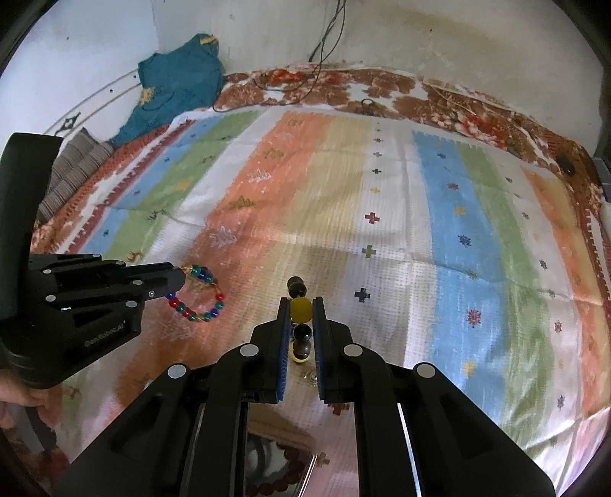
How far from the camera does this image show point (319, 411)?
178 mm

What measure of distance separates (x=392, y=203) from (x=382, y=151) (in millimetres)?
148

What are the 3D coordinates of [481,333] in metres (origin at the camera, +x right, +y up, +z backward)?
(0.200, -0.095, -0.198)

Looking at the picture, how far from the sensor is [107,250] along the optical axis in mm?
302

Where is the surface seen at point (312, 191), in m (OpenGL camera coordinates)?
(0.011, 0.087, -0.342)

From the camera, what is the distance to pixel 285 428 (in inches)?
6.69

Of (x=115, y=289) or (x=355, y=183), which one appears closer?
(x=115, y=289)

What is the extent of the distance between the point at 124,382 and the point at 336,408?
234 mm

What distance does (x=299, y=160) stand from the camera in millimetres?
395

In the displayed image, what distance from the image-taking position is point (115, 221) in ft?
1.130

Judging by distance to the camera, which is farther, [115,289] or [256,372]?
[115,289]

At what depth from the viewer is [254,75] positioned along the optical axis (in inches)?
27.74

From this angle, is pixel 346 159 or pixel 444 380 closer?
pixel 444 380

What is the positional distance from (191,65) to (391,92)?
0.784 metres

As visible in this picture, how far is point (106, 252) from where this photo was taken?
30.0 centimetres

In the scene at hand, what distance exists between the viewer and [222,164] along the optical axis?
0.405 m

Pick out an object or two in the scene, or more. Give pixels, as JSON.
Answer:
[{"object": "mirrored lid", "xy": [282, 470]}, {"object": "yellow-and-black bead bracelet", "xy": [301, 311]}]

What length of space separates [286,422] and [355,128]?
0.537 metres
